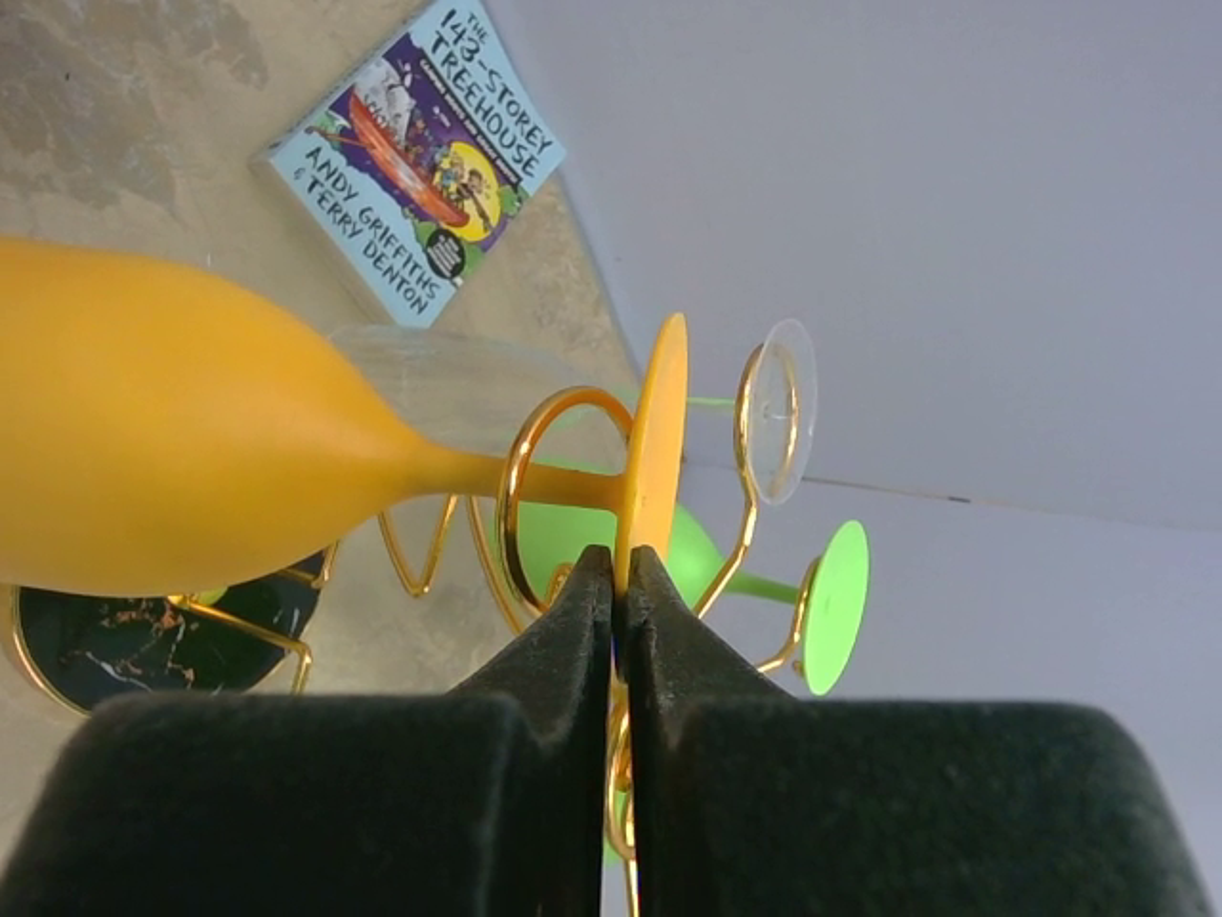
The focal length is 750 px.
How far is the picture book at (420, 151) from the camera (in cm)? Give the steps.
Actual size: about 13.3 cm
Edge pixels: (353, 72), (497, 240)
Size in pixels = sqrt((497 - 353)^2 + (240 - 72)^2) = 221 px
Distance = focal length * actual size / size in pixels = 750 * 13.3 / 221 = 45.1 cm
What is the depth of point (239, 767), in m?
0.032
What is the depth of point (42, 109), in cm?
31.2
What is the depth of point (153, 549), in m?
0.148
